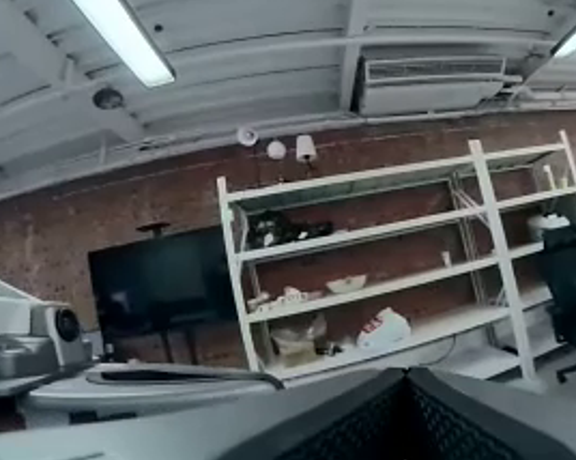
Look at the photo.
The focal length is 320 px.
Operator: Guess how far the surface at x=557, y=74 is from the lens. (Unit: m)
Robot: 2.59 m
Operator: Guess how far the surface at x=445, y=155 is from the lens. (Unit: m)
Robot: 2.83 m
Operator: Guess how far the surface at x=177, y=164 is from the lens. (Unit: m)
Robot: 3.13 m
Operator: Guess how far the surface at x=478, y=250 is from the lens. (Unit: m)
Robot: 2.57 m
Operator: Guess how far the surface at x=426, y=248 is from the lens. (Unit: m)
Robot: 2.68 m
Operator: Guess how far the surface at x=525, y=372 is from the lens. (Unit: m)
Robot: 1.86 m
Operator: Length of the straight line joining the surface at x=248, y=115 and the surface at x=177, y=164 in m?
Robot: 0.83 m
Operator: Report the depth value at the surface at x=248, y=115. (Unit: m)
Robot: 3.28 m
